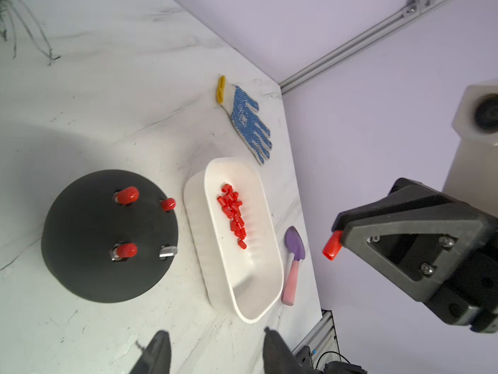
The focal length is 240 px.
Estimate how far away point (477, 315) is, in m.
0.153
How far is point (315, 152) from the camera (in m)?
0.792
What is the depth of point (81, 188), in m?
0.196
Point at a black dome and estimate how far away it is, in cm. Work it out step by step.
Position in the image: (85, 239)
Endpoints: (57, 197), (163, 275)
Size in pixels = √((163 − 57)² + (275 − 197)²) = 132 px
Physical size ≈ 10.8 cm
Distance from the camera = focal length × physical size ÷ size in pixels = 240 × 10.8 ÷ 132 = 19.6 cm
